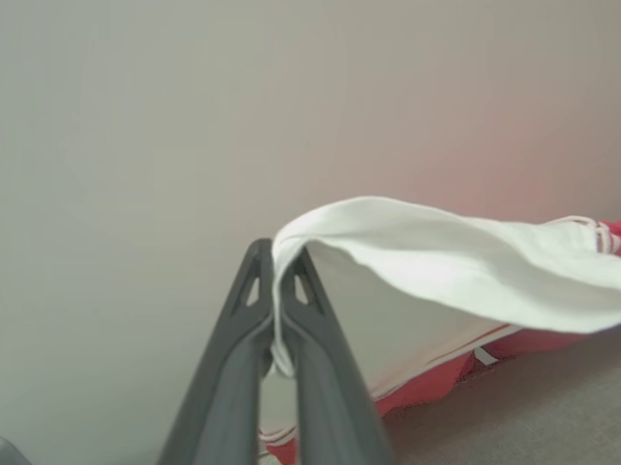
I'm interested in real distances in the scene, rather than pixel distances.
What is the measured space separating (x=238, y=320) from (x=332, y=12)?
11.56 inches

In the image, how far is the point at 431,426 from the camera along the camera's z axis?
25.8cm

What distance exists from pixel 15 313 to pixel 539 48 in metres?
0.52

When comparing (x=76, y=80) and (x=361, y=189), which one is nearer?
(x=76, y=80)

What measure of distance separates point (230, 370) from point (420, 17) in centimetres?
33.3

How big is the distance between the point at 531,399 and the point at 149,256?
30.5cm

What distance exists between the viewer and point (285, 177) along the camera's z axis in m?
0.36

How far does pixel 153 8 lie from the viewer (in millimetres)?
278

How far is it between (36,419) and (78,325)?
0.491 feet

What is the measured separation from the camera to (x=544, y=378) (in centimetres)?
27.2

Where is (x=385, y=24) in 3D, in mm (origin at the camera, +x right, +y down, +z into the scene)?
(57, -159, 321)

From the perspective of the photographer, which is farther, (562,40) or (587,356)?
(562,40)

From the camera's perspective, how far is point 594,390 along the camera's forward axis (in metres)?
0.25

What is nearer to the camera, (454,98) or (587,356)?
(587,356)

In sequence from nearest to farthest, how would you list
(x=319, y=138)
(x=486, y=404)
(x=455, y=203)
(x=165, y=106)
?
(x=486, y=404)
(x=165, y=106)
(x=319, y=138)
(x=455, y=203)

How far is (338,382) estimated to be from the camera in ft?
0.22

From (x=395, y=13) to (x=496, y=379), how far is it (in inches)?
10.60

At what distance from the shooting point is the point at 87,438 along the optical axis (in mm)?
461

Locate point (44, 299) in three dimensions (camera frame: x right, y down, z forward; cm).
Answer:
(-24.8, 6.3, 36.4)

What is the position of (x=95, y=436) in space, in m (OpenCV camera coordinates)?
(-0.250, 0.239, 0.462)

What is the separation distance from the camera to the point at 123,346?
16.01 inches

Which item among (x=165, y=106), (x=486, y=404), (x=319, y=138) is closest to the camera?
(x=486, y=404)

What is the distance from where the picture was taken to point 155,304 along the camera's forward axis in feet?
1.29
